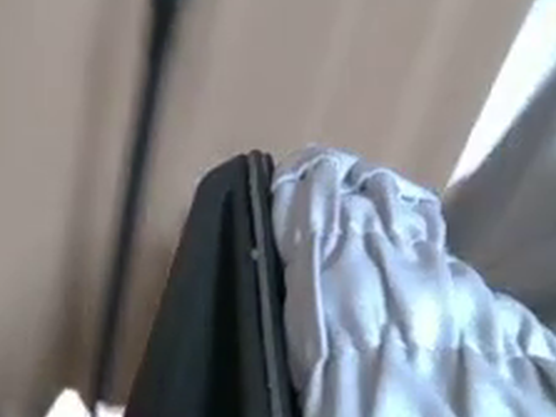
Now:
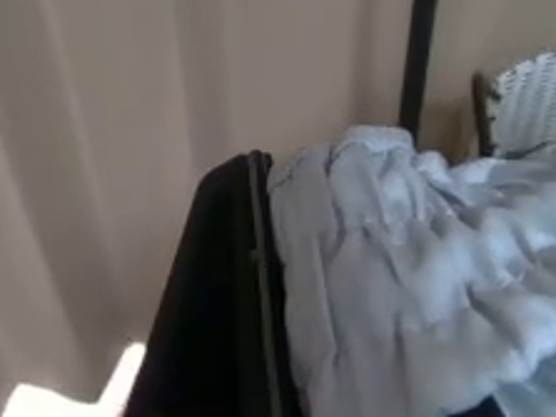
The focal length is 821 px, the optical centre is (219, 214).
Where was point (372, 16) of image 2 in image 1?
[91, 152]
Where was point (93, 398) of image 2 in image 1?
out of view
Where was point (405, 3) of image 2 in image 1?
[123, 144]
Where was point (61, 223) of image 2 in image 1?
out of view
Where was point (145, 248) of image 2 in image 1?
out of view
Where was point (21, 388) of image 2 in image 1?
out of view
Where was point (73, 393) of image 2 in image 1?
out of view
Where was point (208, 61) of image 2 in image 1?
out of view
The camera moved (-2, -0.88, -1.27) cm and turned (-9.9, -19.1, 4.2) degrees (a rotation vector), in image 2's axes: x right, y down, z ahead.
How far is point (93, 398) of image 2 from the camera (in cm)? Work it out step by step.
In image 1: out of view, so can't triangulate
Depth: about 116.0 cm
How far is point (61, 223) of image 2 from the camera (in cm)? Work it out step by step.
In image 1: out of view, so can't triangulate
Depth: about 95.1 cm
